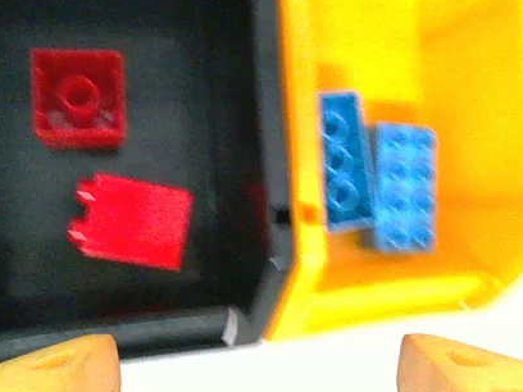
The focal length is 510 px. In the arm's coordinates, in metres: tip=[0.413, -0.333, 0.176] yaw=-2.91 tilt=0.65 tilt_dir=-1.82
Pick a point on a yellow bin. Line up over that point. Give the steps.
Yellow bin: at (467, 17)
Going straight down, the gripper lands at: (151, 285)
Gap right in the image ≈ 0.144 m
Gap up in the image ≈ 0.125 m
Image right, in the arm's axes = (cos(yaw), sin(yaw)) = (cos(-2.91), sin(-2.91)) = (-0.973, -0.230)
Image up, in the arm's axes = (-sin(yaw), cos(yaw)) = (0.230, -0.973)
Move = gap right × image right + gap up × image up = 0.144 × (-0.973, -0.230) + 0.125 × (0.230, -0.973) = (-0.111, -0.155) m
Target = tip + move = (0.413, -0.333) + (-0.111, -0.155) = (0.302, -0.488) m
Length of the move = √((-0.111)² + (-0.155)²) = 0.191 m
Lined up already (within 0.02 m)? 0.191 ≥ 0.02, so no
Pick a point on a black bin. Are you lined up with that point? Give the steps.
Black bin: at (172, 17)
Going straight down, the gripper lands at: (151, 285)
Gap right in the image ≈ 0.008 m
Gap up in the image ≈ 0.126 m
Image right, in the arm's axes = (cos(yaw), sin(yaw)) = (cos(-2.91), sin(-2.91)) = (-0.973, -0.230)
Image up, in the arm's axes = (-sin(yaw), cos(yaw)) = (0.230, -0.973)
Move = gap right × image right + gap up × image up = 0.008 × (-0.973, -0.230) + 0.126 × (0.230, -0.973) = (0.021, -0.124) m
Target = tip + move = (0.413, -0.333) + (0.021, -0.124) = (0.434, -0.457) m
Length of the move = √(0.021² + (-0.124)²) = 0.126 m
Lined up (within 0.02 m)? 0.126 ≥ 0.02, so no
